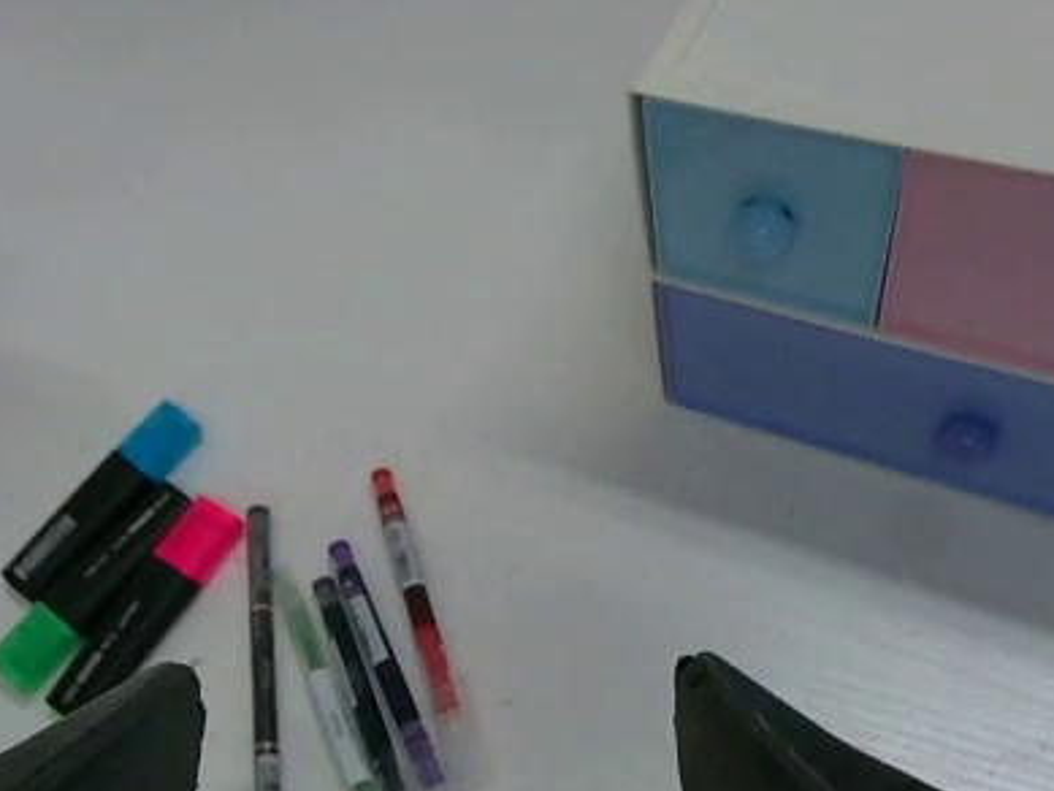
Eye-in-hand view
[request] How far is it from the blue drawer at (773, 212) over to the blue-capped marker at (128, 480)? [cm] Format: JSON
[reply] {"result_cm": 28.7}
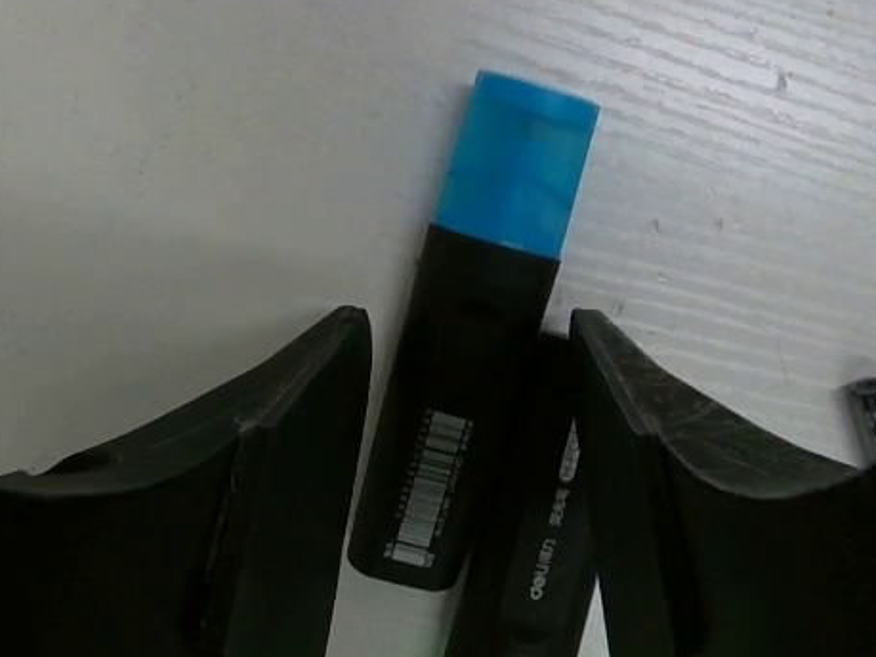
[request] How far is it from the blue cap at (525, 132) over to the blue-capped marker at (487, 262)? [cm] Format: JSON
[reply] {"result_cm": 2.6}
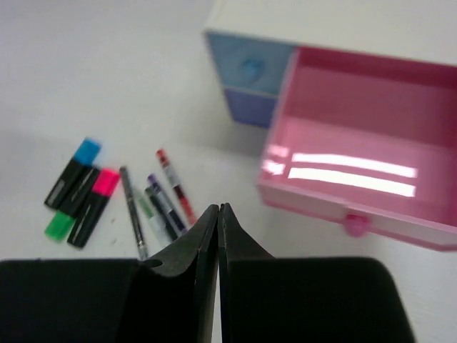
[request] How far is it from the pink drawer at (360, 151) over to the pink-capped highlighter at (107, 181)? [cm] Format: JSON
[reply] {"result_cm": 30.1}
